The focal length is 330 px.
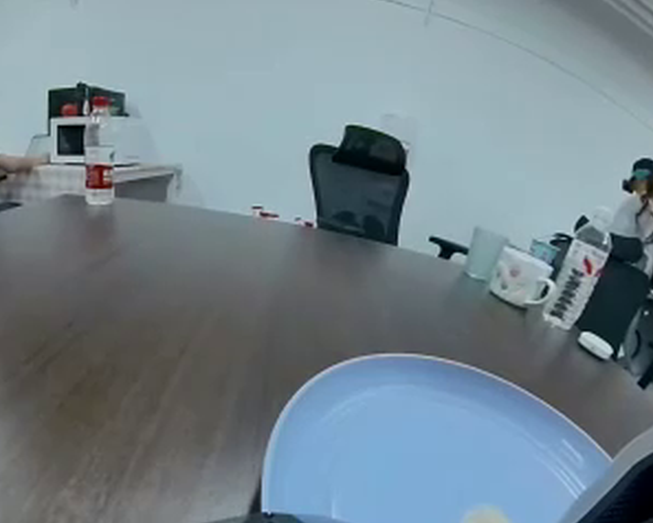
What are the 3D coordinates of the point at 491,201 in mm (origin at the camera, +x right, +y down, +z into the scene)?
(1365, -540, 2800)

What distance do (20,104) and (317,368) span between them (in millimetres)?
3846

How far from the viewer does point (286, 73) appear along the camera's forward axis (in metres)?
2.54

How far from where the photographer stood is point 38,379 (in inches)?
6.26

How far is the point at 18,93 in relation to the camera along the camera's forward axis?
7.621 feet

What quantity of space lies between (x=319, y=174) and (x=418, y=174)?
4.582ft

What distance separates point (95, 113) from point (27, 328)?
604 millimetres

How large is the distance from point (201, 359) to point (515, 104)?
3.25 metres

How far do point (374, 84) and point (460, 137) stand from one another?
0.77m

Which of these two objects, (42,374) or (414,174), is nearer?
(42,374)

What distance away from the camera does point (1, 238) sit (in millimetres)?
380

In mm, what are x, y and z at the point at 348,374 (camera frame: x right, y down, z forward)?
(16, 73, 211)

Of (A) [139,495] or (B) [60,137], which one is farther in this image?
(B) [60,137]

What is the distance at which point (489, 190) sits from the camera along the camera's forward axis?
9.131 ft

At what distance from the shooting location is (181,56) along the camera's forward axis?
2449 millimetres

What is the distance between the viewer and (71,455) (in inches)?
4.67

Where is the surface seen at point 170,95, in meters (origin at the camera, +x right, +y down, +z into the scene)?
(-1.181, -1.404, 2.506)

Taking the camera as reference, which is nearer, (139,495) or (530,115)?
(139,495)

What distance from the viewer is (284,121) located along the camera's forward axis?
2.62m

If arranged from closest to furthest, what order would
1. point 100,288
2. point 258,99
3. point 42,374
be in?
point 42,374 → point 100,288 → point 258,99

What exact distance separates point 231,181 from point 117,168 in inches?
41.47

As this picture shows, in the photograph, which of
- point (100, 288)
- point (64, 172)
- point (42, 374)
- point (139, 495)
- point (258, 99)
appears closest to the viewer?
point (139, 495)

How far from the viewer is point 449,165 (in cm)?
273.7
